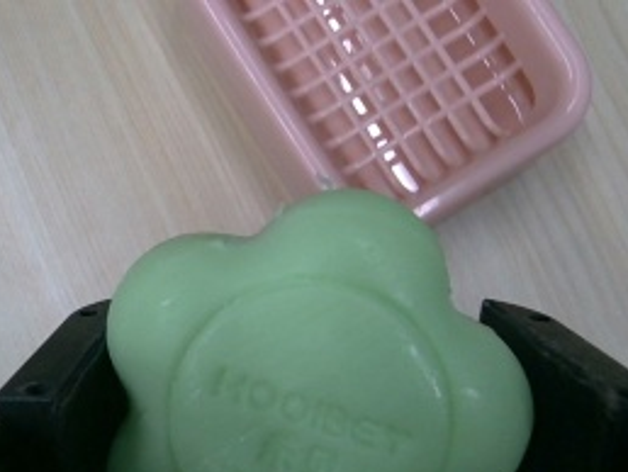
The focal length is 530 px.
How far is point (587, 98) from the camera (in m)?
0.146
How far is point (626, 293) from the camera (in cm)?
17.3
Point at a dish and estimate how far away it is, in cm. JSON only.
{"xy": [400, 93], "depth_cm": 16.5}
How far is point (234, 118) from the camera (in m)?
0.182
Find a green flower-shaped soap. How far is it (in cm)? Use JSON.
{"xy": [310, 402], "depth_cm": 6.7}
